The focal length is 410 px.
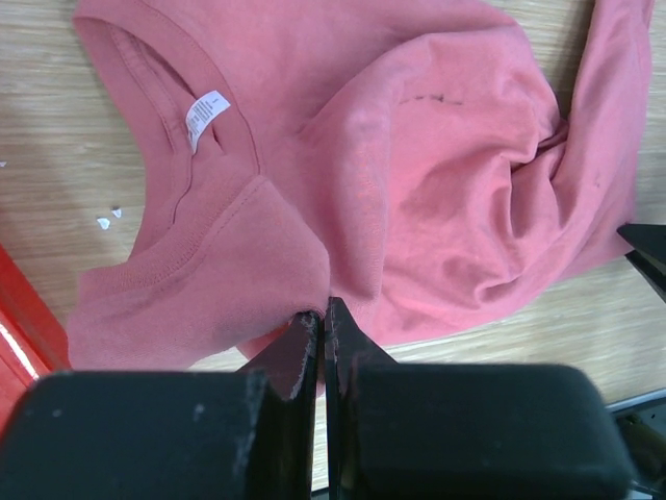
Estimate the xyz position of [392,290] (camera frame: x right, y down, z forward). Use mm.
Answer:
(45, 29, 312)

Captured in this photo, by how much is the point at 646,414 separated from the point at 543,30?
1.552ft

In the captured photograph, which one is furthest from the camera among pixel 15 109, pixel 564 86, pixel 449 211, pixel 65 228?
pixel 564 86

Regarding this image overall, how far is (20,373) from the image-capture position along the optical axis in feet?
0.626

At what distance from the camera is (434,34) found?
0.812ft

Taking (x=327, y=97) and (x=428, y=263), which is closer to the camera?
(x=327, y=97)

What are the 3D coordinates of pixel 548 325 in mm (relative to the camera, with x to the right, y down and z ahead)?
(220, 75, 416)

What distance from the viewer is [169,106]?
0.743ft

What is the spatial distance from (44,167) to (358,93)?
0.187m

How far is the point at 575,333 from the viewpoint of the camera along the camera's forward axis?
1.421 ft

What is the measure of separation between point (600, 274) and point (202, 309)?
42.3 cm

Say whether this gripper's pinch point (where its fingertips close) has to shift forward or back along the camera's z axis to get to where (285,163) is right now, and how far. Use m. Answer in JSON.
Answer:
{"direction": "forward", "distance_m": 0.102}

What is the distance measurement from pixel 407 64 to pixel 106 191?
199 millimetres

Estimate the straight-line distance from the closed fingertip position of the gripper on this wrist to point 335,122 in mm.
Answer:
121

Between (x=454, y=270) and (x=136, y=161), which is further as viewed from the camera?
(x=454, y=270)

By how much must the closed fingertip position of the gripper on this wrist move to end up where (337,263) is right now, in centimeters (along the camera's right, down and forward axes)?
(0.5, -1.2, 8.2)

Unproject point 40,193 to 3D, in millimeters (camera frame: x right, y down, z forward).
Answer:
(-174, -35, 239)

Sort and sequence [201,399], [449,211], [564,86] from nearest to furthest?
1. [201,399]
2. [449,211]
3. [564,86]

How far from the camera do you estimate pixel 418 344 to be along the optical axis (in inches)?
14.36

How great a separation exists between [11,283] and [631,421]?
0.628 metres

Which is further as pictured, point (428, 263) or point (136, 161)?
point (428, 263)

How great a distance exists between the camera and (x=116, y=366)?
150 mm

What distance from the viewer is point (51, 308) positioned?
258mm

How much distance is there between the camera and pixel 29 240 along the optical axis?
244 millimetres

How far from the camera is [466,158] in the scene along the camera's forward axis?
0.300m

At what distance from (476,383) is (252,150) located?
0.775ft

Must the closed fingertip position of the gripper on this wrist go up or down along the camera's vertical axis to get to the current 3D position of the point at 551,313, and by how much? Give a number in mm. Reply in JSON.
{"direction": "down", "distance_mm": 43}
